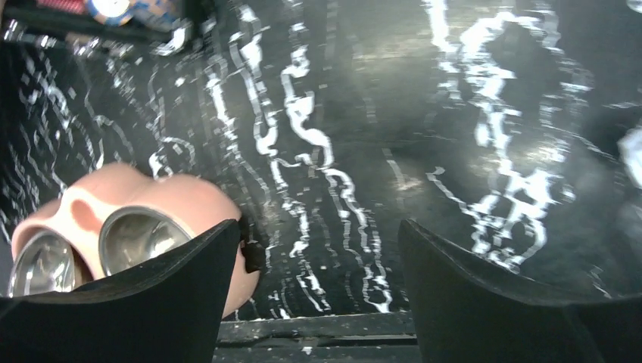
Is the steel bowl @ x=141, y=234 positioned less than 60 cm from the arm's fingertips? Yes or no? Yes.
